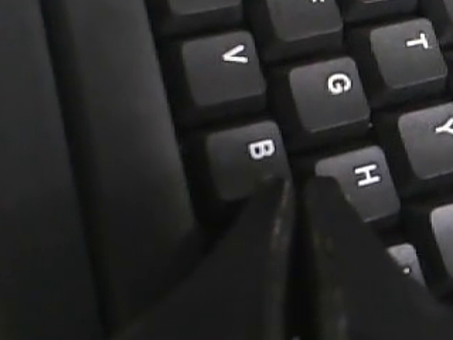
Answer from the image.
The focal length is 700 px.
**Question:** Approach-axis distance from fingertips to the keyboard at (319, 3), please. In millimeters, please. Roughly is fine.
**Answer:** 39

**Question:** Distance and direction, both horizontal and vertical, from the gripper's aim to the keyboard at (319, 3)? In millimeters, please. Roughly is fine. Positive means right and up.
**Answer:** (5, 36)

